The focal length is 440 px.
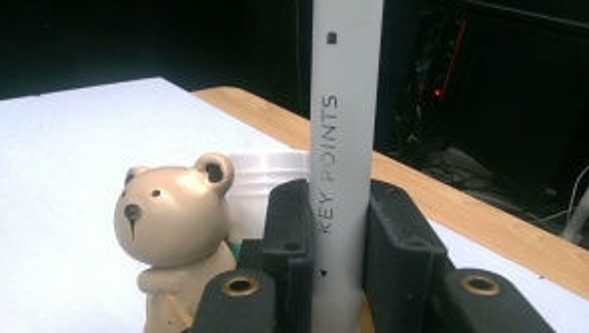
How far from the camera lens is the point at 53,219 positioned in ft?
0.794

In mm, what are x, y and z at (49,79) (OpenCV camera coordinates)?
(-565, -200, 1000)

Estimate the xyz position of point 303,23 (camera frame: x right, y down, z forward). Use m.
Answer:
(0.026, -0.432, 1.339)

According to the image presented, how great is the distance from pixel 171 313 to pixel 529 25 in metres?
0.984

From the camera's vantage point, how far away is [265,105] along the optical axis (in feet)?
1.647

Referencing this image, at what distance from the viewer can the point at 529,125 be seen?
1596 millimetres

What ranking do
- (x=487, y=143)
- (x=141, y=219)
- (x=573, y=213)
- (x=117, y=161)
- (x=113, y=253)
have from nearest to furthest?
1. (x=141, y=219)
2. (x=113, y=253)
3. (x=117, y=161)
4. (x=573, y=213)
5. (x=487, y=143)

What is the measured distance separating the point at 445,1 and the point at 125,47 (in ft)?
2.541

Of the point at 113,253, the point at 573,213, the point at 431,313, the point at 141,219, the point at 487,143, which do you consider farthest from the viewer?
the point at 487,143

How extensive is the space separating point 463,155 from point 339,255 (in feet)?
7.292

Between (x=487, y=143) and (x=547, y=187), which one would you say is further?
(x=487, y=143)

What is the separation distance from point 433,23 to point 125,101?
1706 mm

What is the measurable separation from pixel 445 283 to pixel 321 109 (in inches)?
1.52

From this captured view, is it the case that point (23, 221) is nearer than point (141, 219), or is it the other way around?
point (141, 219)

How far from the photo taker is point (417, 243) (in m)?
0.074

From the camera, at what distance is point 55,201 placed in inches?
10.13

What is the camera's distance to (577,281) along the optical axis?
289 millimetres

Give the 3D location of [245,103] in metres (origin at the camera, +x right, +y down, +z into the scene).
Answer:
(-0.056, -0.071, 0.495)

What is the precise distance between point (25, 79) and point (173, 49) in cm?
38.6

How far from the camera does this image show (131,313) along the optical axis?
0.629 feet

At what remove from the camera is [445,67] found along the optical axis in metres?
1.916

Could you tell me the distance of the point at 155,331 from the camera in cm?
8.8

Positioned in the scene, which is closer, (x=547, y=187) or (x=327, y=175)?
(x=327, y=175)
